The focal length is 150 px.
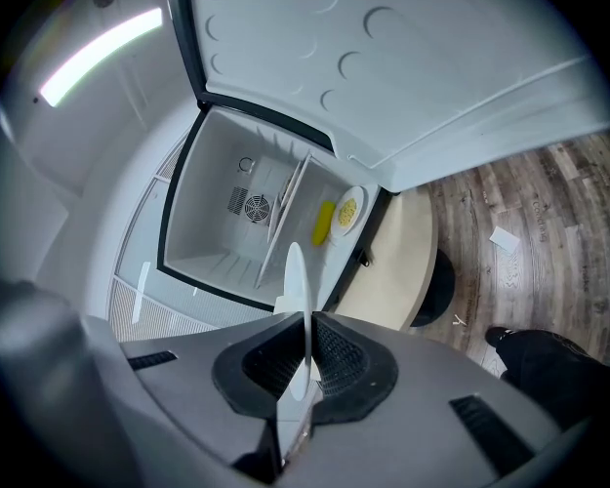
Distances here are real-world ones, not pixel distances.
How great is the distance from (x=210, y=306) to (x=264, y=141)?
143.4 centimetres

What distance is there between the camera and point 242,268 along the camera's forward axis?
1.424 ft

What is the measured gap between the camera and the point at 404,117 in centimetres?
13.8

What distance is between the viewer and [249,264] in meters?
0.478

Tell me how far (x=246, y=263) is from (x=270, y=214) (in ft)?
0.605

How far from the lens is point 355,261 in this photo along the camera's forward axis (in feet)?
1.166

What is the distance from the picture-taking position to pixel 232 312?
123.1cm

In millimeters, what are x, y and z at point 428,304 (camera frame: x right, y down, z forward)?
(735, 362, 684)

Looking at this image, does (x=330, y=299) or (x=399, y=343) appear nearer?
(x=399, y=343)

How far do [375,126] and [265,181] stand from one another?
0.375 meters

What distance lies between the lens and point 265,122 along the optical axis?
0.776 ft

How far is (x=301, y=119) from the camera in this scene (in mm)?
191

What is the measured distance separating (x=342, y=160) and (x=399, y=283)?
236 mm

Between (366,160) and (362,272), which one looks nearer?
(366,160)

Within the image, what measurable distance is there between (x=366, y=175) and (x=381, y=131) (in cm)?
7.4

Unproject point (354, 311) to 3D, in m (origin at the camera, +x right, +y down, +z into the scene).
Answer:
(0.118, 0.162, 0.323)

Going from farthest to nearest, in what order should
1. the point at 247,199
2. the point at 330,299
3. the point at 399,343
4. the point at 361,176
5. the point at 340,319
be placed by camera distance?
the point at 247,199 > the point at 330,299 > the point at 361,176 > the point at 340,319 > the point at 399,343

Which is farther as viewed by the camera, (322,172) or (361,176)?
(322,172)

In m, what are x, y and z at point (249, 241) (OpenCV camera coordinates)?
(-0.198, -0.008, 0.507)

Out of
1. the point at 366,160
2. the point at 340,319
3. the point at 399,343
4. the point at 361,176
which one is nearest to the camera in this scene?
the point at 399,343

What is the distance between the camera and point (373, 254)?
0.336 metres

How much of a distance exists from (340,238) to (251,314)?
49.77 inches

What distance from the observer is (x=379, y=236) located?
0.335 m
